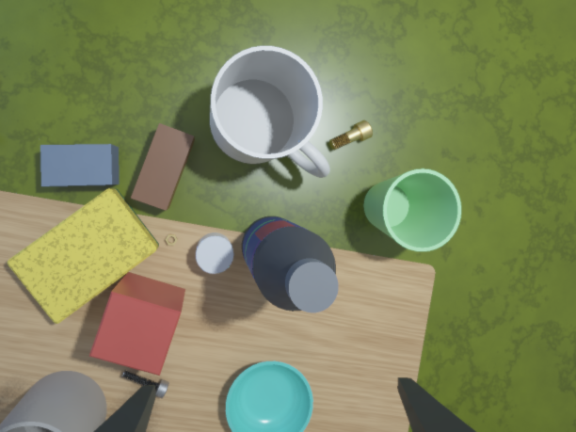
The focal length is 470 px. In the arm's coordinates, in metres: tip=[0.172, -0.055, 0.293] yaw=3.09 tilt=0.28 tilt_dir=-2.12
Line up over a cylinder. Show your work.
Cylinder: at (214, 253)
Going straight down, the gripper lands at: (230, 252)
Error right in the picture ≈ -0.014 m
Error up in the picture ≈ 0.000 m
Picture right, in the arm's axes = (cos(yaw), sin(yaw)) = (cos(3.09), sin(3.09)) = (-0.999, 0.052)
Picture up, in the arm's axes = (-sin(yaw), cos(yaw)) = (-0.052, -0.999)
Move = error right × picture right + error up × picture up = -0.014 × (-0.999, 0.052) + 0.000 × (-0.052, -0.999) = (0.014, -0.001) m
Target = tip + move = (0.172, -0.055) + (0.014, -0.001) = (0.186, -0.056) m
Distance to move = √(0.014² + (-0.001)²) = 0.014 m
Lined up already (within 0.02 m)? 0.014 < 0.02, so yes
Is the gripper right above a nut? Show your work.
Nut: at (168, 242)
Going straight down, the gripper lands at: (230, 252)
Error right in the picture ≈ -0.055 m
Error up in the picture ≈ 0.009 m
Picture right, in the arm's axes = (cos(yaw), sin(yaw)) = (cos(3.09), sin(3.09)) = (-0.999, 0.052)
Picture up, in the arm's axes = (-sin(yaw), cos(yaw)) = (-0.052, -0.999)
Move = error right × picture right + error up × picture up = -0.055 × (-0.999, 0.052) + 0.009 × (-0.052, -0.999) = (0.054, -0.012) m
Target = tip + move = (0.172, -0.055) + (0.054, -0.012) = (0.226, -0.067) m
Distance to move = √(0.054² + (-0.012)²) = 0.055 m
Lined up (within 0.02 m)? 0.055 ≥ 0.02, so no
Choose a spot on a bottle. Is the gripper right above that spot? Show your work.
Bottle: at (290, 264)
Going straight down, the gripper lands at: (230, 252)
Error right in the picture ≈ 0.031 m
Error up in the picture ≈ 0.011 m (measured parallel to the ground, though from here the point appears below the landing spot)
Picture right, in the arm's axes = (cos(yaw), sin(yaw)) = (cos(3.09), sin(3.09)) = (-0.999, 0.052)
Picture up, in the arm's axes = (-sin(yaw), cos(yaw)) = (-0.052, -0.999)
Move = error right × picture right + error up × picture up = 0.031 × (-0.999, 0.052) + 0.011 × (-0.052, -0.999) = (-0.032, -0.009) m
Target = tip + move = (0.172, -0.055) + (-0.032, -0.009) = (0.140, -0.064) m
Distance to move = √((-0.032)² + (-0.009)²) = 0.033 m
Lined up (within 0.02 m)? 0.033 ≥ 0.02, so no
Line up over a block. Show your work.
Block: at (138, 323)
Going straight down, the gripper lands at: (230, 252)
Error right in the picture ≈ -0.073 m
Error up in the picture ≈ -0.042 m
Picture right, in the arm's axes = (cos(yaw), sin(yaw)) = (cos(3.09), sin(3.09)) = (-0.999, 0.052)
Picture up, in the arm's axes = (-sin(yaw), cos(yaw)) = (-0.052, -0.999)
Move = error right × picture right + error up × picture up = -0.073 × (-0.999, 0.052) + (-0.042) × (-0.052, -0.999) = (0.075, 0.038) m
Target = tip + move = (0.172, -0.055) + (0.075, 0.038) = (0.247, -0.017) m
Distance to move = √(0.075² + 0.038²) = 0.084 m
Lined up already (within 0.02 m)? 0.084 ≥ 0.02, so no
